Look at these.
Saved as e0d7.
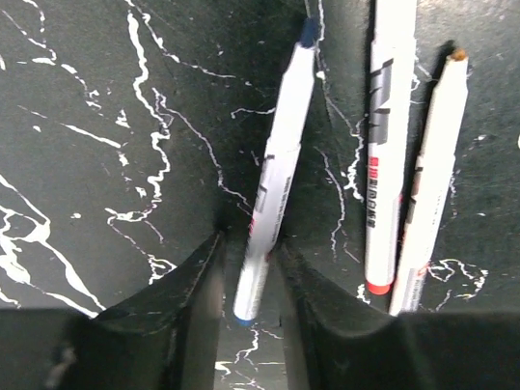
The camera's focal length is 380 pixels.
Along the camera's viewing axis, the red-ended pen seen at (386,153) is 106mm out.
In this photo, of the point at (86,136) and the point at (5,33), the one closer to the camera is the point at (5,33).
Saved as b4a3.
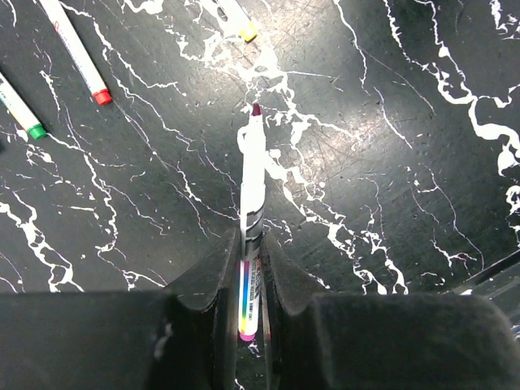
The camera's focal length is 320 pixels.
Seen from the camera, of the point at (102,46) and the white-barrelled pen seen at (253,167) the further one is the point at (102,46).
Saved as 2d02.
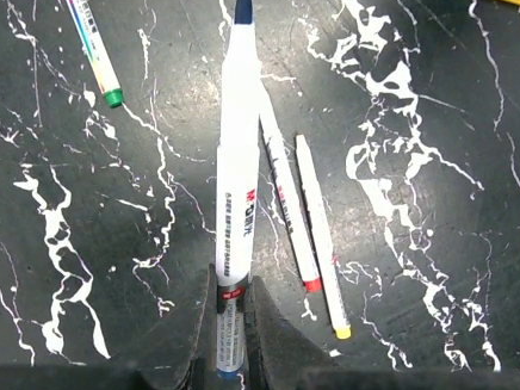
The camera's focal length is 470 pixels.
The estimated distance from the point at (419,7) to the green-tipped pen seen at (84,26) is 192mm.
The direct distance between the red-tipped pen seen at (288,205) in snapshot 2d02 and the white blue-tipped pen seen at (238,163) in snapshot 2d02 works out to 171mm.
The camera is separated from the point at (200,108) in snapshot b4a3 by 225mm.
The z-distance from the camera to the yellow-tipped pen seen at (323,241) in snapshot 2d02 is 282mm.
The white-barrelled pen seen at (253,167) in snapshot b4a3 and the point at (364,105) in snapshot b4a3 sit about 132mm from each other.
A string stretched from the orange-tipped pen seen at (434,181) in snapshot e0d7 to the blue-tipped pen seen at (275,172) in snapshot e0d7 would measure 48mm.
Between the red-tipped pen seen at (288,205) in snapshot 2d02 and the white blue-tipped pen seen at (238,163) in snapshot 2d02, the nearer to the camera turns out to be the white blue-tipped pen.
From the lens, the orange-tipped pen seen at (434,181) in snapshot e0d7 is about 113mm away.
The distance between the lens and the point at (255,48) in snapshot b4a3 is 214mm.
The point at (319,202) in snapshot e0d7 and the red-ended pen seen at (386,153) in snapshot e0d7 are 34mm apart.
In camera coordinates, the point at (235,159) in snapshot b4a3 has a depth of 236mm.
